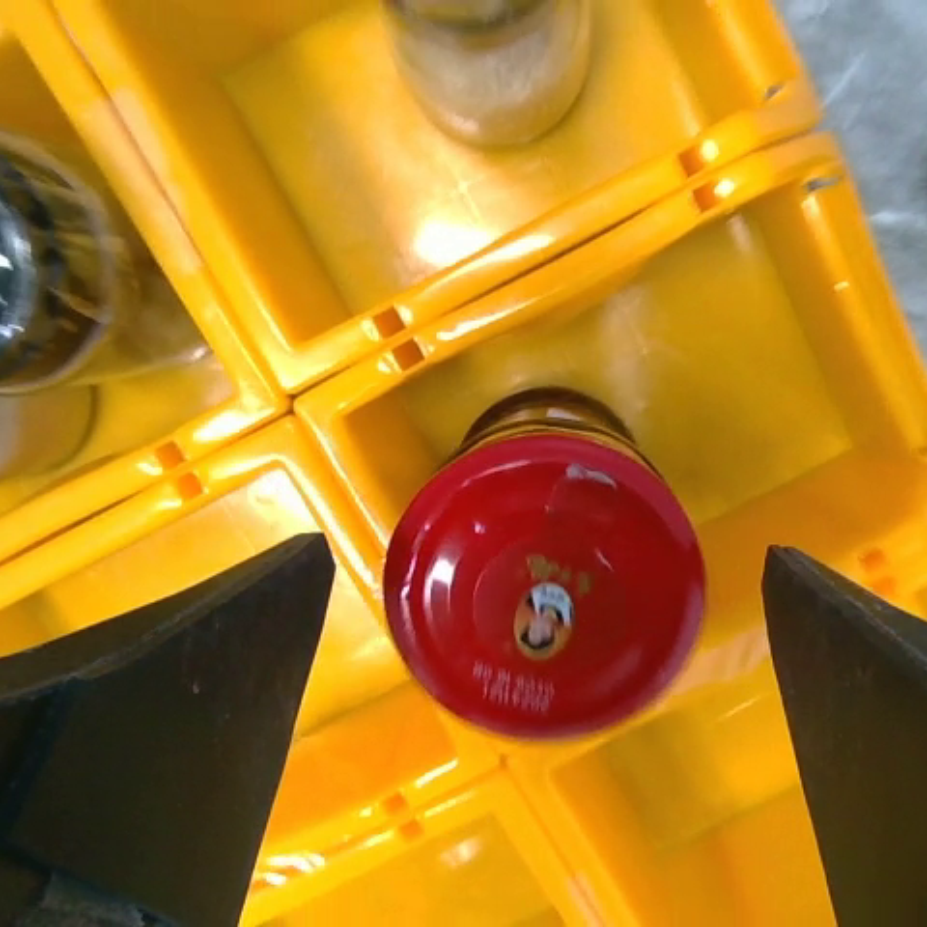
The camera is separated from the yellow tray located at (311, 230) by 0.263 m.
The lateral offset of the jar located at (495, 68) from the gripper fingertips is 0.017 m left.
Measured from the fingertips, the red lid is 0.004 m away.
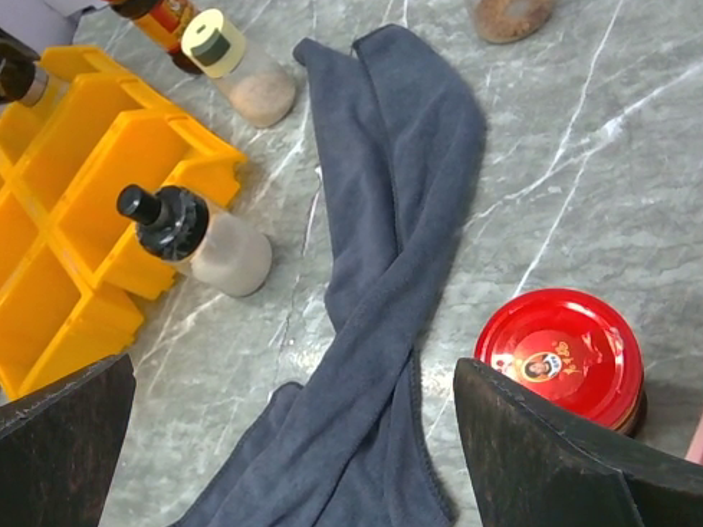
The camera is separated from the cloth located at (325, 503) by 0.403 m.
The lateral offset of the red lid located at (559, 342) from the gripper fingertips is 0.109 m right.
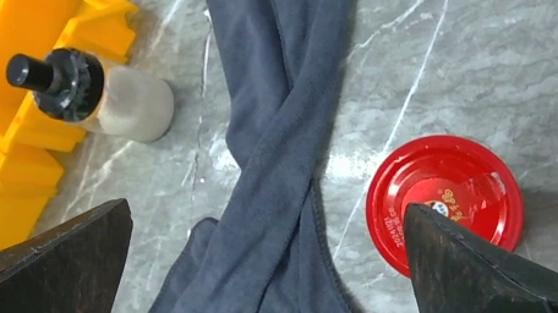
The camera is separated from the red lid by 0.207 m.
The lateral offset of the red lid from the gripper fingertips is 0.078 m right.
